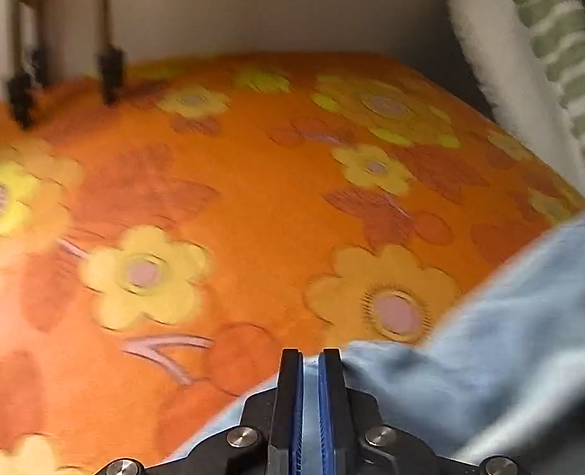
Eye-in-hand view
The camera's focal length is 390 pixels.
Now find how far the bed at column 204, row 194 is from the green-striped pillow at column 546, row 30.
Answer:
About 53.3 cm
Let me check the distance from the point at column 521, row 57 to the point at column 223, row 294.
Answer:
About 52.5 cm
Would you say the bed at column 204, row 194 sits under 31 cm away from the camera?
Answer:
Yes
